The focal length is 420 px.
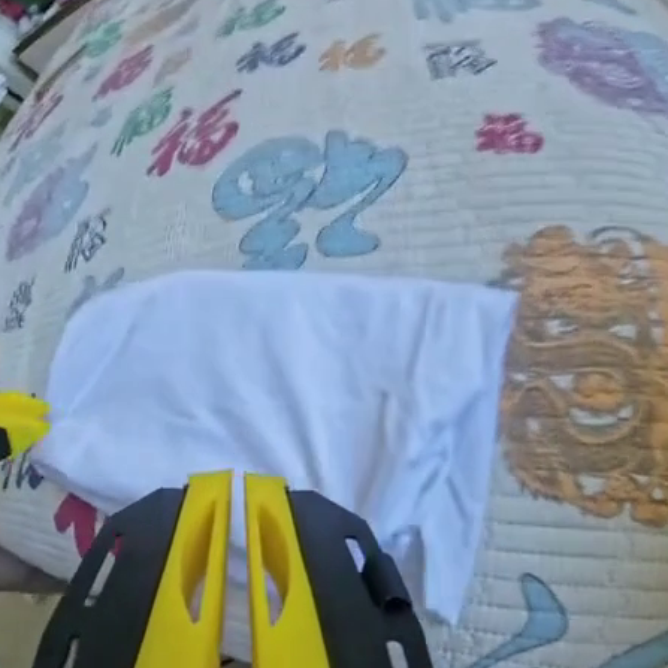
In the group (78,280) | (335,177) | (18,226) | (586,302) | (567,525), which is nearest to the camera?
(567,525)

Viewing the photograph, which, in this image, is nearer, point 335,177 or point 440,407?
point 440,407

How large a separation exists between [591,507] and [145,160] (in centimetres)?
40.3

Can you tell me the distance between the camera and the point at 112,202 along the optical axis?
1.133 feet

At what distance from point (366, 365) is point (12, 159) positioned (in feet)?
2.375

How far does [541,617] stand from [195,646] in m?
0.142

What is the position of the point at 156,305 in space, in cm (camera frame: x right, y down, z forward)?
(-9.8, -2.0, 22.6)

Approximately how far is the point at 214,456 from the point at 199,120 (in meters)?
0.302

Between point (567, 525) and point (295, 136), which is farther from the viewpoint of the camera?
point (295, 136)

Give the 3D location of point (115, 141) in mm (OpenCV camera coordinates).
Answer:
(-211, -220, 401)

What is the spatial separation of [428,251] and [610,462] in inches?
5.04

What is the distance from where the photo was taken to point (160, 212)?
1.013ft

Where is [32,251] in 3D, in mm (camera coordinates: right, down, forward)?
(-305, -111, 378)

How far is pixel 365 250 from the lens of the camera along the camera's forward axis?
0.231m

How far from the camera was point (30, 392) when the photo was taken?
288 millimetres

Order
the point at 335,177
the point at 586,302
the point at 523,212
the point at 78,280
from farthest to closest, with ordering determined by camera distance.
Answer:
the point at 78,280 > the point at 335,177 > the point at 523,212 > the point at 586,302

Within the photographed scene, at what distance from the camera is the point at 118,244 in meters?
0.313

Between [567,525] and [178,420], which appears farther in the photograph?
[178,420]

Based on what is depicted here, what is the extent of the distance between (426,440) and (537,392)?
2.09 inches

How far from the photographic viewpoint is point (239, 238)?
0.266 metres

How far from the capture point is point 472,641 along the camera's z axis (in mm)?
133

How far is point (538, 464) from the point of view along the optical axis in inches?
6.26

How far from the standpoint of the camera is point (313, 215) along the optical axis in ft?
0.827
